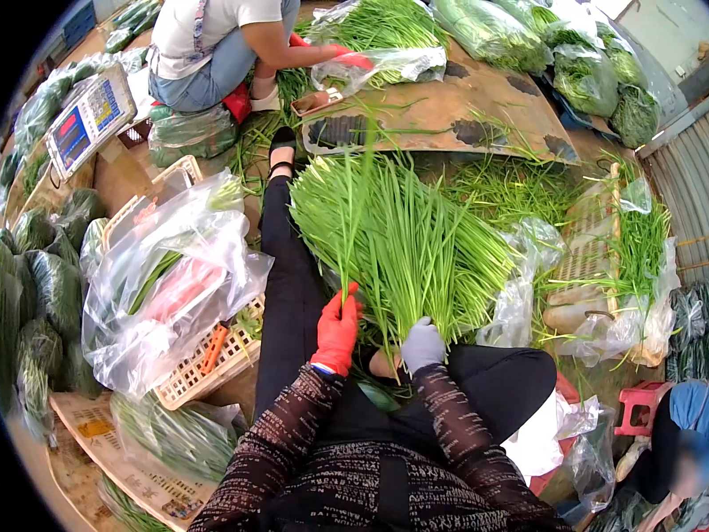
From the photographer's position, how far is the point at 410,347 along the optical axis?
0.481 meters

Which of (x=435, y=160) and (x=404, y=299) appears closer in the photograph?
(x=404, y=299)

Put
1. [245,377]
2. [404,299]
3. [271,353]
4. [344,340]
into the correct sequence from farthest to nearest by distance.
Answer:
1. [245,377]
2. [404,299]
3. [271,353]
4. [344,340]

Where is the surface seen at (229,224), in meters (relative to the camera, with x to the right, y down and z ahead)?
(-0.176, -0.058, 0.349)

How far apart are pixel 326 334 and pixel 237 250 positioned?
0.630 ft

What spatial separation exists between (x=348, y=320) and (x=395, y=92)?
0.802m

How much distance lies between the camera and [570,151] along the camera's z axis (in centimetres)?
83.6

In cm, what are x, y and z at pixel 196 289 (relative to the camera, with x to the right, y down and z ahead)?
(-29.5, 4.2, 44.4)

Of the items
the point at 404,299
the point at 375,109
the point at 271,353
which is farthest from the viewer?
the point at 375,109

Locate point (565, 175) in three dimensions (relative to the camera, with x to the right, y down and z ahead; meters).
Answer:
(0.971, -0.439, 0.936)

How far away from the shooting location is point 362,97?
0.782 meters

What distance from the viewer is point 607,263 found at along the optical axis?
0.509 metres

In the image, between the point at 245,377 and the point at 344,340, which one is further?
the point at 245,377

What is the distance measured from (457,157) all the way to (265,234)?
2.269 ft

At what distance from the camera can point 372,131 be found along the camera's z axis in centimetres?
75.2

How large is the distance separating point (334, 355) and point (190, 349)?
252 mm

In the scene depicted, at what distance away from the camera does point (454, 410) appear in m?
0.360

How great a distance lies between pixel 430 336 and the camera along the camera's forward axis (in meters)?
0.483

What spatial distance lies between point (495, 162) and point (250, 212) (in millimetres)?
880

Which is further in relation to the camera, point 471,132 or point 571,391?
point 471,132

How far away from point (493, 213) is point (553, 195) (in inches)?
14.14

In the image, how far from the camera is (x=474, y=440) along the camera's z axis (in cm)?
30.5

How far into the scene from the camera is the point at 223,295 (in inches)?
18.34
